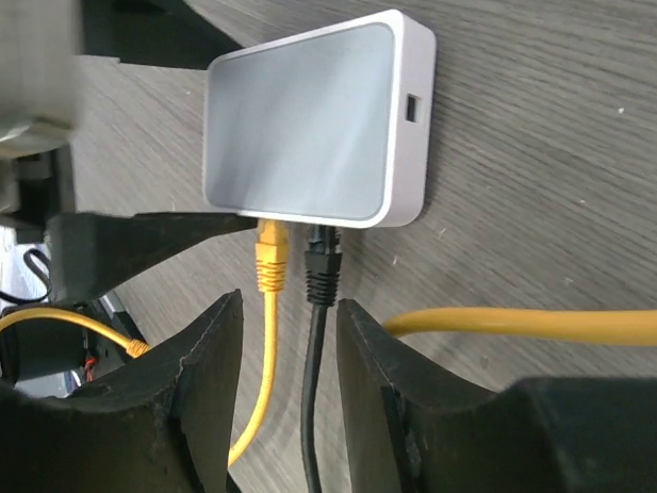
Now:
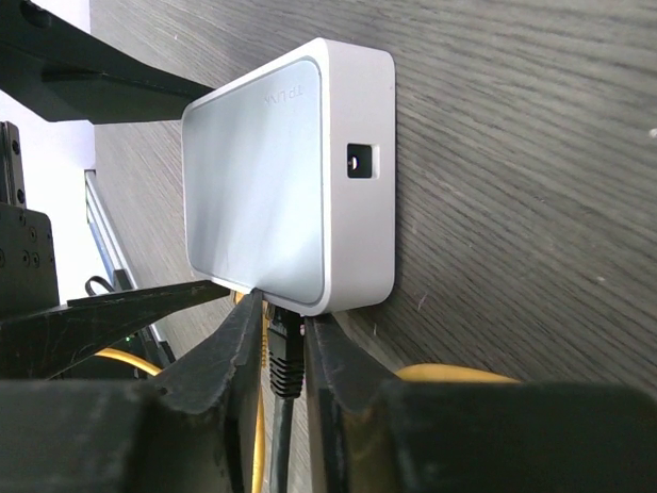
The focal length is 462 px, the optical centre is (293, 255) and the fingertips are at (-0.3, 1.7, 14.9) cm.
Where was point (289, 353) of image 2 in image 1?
[330, 268]
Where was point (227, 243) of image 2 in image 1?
[265, 179]
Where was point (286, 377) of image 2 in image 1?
[327, 288]
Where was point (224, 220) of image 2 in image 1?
[263, 160]
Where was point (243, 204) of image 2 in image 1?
[293, 143]
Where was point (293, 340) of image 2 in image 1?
[334, 256]
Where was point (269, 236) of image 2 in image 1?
[325, 167]
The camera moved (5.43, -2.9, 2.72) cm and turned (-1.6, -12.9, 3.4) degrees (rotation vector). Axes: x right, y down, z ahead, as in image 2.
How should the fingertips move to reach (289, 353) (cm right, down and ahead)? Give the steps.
Match in image 1: (330, 268)
Lens distortion: small
With the camera's turn undone = (330, 268) rotated by (1.6, 12.9, -3.4) degrees = (439, 250)
Shift in x = 439 - 289 = 150 px
Pixels from centre = 439 - 293 = 146 px
Depth = (focal length * move right - pixels from centre * move ahead) / shift = (462 * 5.43 - 146 * 2.72) / 150 = (2508.66 - 397.12) / 150 = 2111.54 / 150 = 14.1 cm
Right of the camera = (x - centre x) * depth / focal length = (289 - 293) * 14.1 / 462 = -0.1 cm
Down from the camera = (y - centre y) * depth / focal length = (353 - 255) * 14.1 / 462 = 3.0 cm
From the fingertips = (right, down, depth) - fingertips = (-0.1, 3.0, 14.1) - (-0.3, 1.7, 14.9) = (0.2, 1.3, -0.8) cm
Between the fingers? yes
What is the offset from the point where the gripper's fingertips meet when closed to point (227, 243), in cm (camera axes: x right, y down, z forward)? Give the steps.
Match in image 1: (265, 179)
Lens distortion: small
With the camera's turn undone = (265, 179) rotated by (1.6, 12.9, -3.4) degrees = (365, 163)
Shift in x = 365 - 227 = 138 px
Pixels from centre = 365 - 293 = 72 px
Depth = (focal length * move right - pixels from centre * move ahead) / shift = (462 * 5.43 - 72 * 2.72) / 138 = (2508.66 - 195.84) / 138 = 2312.82 / 138 = 16.8 cm
Right of the camera = (x - centre x) * depth / focal length = (227 - 293) * 16.8 / 462 = -2.4 cm
Down from the camera = (y - centre y) * depth / focal length = (243 - 255) * 16.8 / 462 = -0.4 cm
From the fingertips = (right, down, depth) - fingertips = (-2.4, -0.4, 16.8) - (-0.3, 1.7, 14.9) = (-2.1, -2.1, 1.9) cm
Between the fingers? no
